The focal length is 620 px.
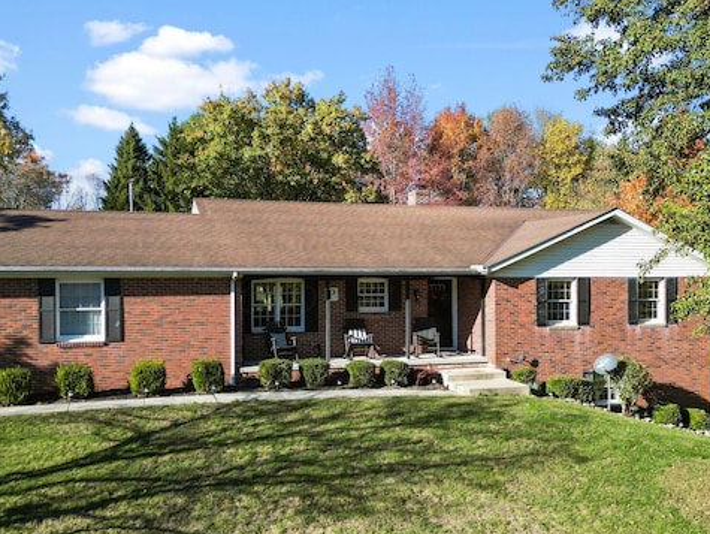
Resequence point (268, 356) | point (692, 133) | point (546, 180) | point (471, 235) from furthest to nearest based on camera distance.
point (546, 180) > point (471, 235) > point (268, 356) > point (692, 133)

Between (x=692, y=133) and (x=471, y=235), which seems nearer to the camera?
(x=692, y=133)

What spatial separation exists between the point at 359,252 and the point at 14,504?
1064 centimetres

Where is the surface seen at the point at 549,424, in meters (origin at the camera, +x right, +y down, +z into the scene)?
(3.60, 2.92, 11.40)

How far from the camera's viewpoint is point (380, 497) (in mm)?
8001

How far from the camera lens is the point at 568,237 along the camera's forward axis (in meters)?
16.0

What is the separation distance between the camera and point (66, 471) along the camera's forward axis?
840cm

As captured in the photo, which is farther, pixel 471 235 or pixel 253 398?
pixel 471 235

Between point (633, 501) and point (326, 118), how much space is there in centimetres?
2409

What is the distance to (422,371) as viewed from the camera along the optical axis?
14814mm

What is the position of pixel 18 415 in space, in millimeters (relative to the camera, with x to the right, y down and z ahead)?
(-6132, 2695, 10881)

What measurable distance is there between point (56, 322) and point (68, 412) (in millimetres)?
2714

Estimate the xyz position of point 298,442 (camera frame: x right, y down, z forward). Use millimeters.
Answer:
(-915, 2816, 9745)

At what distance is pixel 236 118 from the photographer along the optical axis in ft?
96.3

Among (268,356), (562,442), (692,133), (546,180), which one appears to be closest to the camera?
(562,442)

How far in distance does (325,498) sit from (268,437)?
229cm

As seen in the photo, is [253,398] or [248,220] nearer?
[253,398]

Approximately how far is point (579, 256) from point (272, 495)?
37.1ft

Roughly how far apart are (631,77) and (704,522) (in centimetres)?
977

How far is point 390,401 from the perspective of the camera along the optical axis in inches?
490

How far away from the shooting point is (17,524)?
702 centimetres

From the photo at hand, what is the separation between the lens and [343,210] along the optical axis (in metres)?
19.9

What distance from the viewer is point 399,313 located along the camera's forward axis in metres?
17.0
